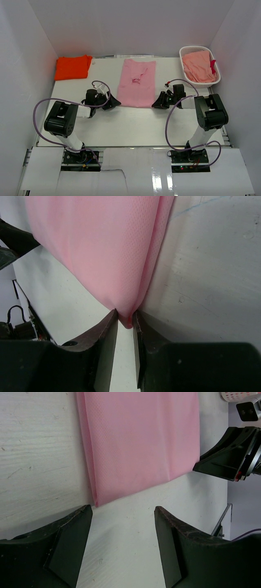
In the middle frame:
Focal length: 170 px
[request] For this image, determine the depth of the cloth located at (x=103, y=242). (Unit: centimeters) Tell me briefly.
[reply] The estimated depth of the cloth located at (x=103, y=242) from the camera is 13 centimeters.
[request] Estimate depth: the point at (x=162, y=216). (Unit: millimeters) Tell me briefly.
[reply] Looking through the camera, the point at (x=162, y=216) is about 101 millimeters away.
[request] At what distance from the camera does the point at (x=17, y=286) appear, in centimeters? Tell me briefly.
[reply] The depth of the point at (x=17, y=286) is 72 centimeters.
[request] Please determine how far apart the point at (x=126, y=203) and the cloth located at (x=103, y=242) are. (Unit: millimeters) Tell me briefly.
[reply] As the crow flies, the point at (x=126, y=203) to the cloth located at (x=103, y=242) is 39 millimeters.
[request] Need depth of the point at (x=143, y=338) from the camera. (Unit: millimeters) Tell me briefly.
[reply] The depth of the point at (x=143, y=338) is 91 millimeters.
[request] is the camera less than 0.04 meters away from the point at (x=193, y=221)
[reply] no
